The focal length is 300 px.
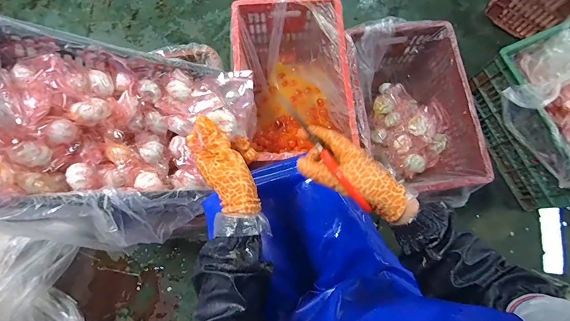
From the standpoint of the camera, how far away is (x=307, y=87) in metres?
1.00

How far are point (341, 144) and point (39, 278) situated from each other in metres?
0.91

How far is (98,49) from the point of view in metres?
0.57

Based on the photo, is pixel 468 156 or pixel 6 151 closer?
pixel 6 151

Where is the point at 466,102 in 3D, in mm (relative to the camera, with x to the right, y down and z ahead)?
(474, -151, 780)

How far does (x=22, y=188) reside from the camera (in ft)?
1.57

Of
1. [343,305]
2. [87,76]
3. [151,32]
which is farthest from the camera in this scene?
[151,32]

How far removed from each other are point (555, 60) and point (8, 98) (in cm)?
120.8

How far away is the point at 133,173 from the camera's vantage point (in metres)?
0.60

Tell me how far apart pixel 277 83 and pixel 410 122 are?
44.3cm

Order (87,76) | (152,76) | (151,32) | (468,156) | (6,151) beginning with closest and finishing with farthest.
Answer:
(6,151), (87,76), (152,76), (468,156), (151,32)

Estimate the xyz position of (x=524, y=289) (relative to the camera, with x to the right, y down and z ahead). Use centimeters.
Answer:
(27.9, 15.0, 34.8)

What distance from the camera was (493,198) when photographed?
37.41 inches

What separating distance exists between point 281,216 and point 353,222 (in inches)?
4.94

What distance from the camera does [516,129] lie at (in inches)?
32.59

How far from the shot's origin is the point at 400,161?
2.960 ft

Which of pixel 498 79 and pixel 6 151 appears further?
pixel 498 79

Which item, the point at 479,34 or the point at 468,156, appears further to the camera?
the point at 479,34

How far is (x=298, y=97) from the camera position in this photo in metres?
1.00

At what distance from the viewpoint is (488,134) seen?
955mm

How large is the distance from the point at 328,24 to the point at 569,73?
60.3 cm

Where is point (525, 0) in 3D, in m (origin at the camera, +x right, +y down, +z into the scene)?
(0.770, -0.513, 0.956)

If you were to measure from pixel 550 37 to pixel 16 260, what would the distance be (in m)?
1.52
